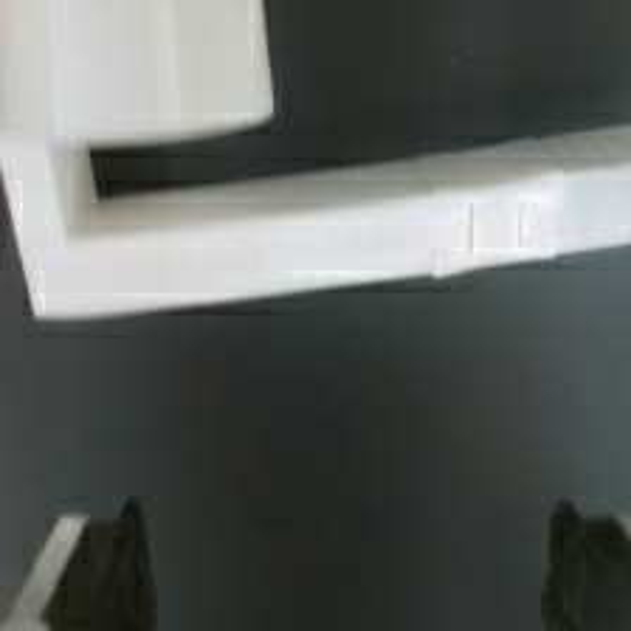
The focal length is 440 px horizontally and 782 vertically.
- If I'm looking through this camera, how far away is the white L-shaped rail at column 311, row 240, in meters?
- ~0.182 meters
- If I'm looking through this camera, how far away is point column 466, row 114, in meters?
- ~0.202 meters
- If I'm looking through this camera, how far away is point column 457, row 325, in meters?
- ~0.230 meters
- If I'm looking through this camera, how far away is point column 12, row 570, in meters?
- ~0.264 meters
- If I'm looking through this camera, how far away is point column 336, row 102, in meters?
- ~0.199 meters
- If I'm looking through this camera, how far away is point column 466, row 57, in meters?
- ~0.196 meters
